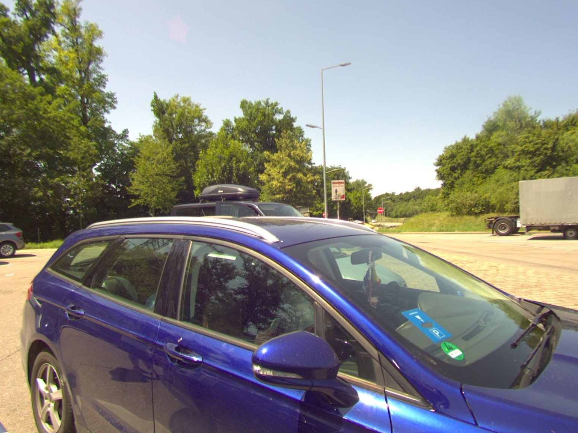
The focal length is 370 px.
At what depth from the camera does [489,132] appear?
51112 millimetres

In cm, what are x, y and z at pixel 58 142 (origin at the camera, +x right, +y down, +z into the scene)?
(-1705, -533, 2671)

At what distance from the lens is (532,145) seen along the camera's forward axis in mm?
37628

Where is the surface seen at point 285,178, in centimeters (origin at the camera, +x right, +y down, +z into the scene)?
(-26, -245, 2491)

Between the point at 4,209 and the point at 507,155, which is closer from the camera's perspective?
the point at 4,209

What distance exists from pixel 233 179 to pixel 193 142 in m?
19.1

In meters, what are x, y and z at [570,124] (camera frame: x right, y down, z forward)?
(30.33, -9.73, 42.33)

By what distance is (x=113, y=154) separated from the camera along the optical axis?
38247 millimetres

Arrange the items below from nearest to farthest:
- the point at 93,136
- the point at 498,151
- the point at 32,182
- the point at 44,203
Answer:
the point at 32,182, the point at 44,203, the point at 93,136, the point at 498,151

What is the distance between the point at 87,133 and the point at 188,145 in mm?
13861

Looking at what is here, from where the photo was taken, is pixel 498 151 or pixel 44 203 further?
pixel 498 151

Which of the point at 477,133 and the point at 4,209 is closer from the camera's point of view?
the point at 4,209

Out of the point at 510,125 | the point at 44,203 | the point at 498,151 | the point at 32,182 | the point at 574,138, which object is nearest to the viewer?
the point at 32,182

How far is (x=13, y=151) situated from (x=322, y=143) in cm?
2117

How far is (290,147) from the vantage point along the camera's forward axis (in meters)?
25.2

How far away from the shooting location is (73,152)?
27373mm

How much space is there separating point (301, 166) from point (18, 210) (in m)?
20.5

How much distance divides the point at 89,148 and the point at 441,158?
138 feet

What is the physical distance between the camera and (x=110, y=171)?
122 feet

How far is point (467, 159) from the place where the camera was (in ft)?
155

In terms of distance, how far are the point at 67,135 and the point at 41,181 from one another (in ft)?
20.7

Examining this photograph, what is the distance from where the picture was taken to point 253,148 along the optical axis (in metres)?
72.6

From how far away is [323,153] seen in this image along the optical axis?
27.3 m
